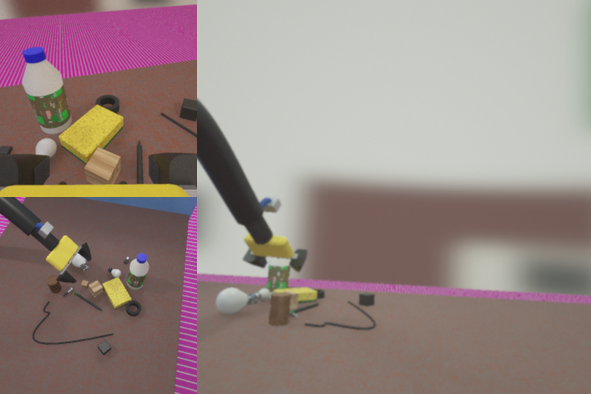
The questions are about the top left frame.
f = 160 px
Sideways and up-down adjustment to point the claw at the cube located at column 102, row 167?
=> Right 0.0 inches, then down 1.2 inches.
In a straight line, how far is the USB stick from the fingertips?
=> 8.5 inches.
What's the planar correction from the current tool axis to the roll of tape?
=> Right 0.3 inches, then up 2.3 inches.
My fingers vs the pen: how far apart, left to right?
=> Right 2.1 inches.
